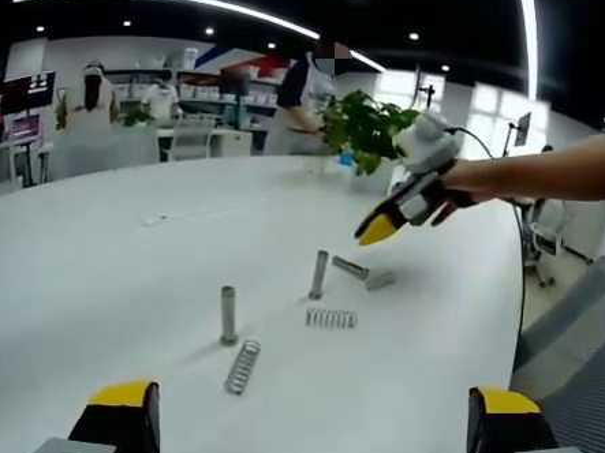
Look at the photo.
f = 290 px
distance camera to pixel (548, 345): 243 millimetres
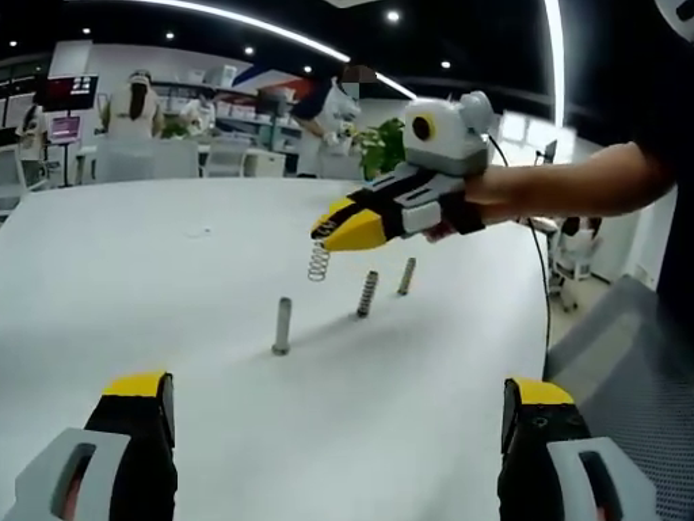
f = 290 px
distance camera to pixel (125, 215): 494 millimetres
